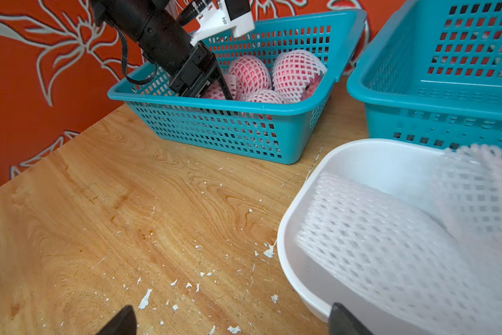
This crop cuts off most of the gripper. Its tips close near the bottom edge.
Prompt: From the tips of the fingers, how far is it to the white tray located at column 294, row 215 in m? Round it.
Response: 0.11 m

